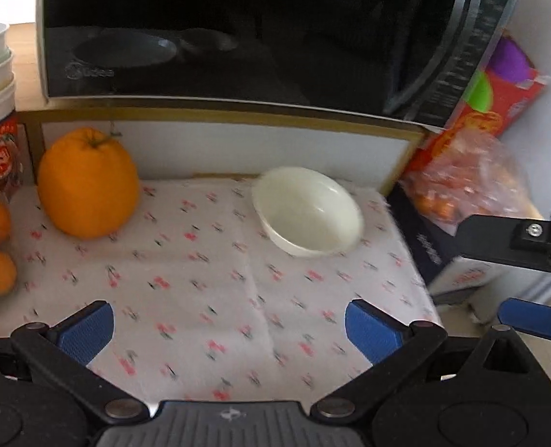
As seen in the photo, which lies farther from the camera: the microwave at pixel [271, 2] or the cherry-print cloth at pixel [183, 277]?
cherry-print cloth
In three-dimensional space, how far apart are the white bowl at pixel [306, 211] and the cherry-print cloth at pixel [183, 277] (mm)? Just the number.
156
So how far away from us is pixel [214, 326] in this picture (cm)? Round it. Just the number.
29
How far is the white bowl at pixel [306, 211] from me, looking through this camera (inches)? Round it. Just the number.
16
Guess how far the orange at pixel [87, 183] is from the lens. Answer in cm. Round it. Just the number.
25
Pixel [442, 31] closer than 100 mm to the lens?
no
